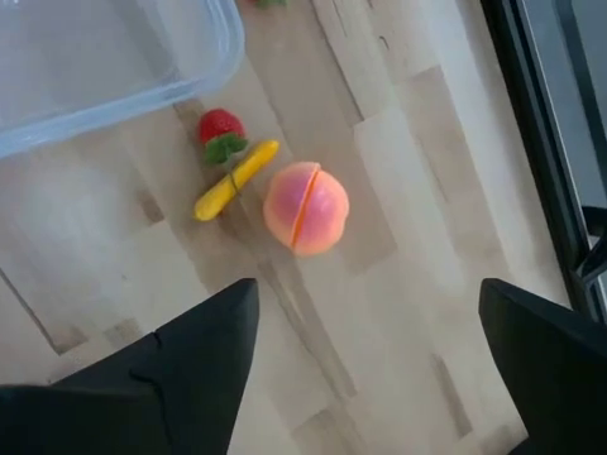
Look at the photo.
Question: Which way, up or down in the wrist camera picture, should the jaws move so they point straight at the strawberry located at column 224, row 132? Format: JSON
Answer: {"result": "up"}

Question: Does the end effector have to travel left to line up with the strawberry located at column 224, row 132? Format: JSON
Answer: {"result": true}

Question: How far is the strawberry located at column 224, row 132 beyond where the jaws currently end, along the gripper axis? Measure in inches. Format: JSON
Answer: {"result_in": 5.7}

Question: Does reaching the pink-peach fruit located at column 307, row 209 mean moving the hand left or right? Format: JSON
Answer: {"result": "left"}

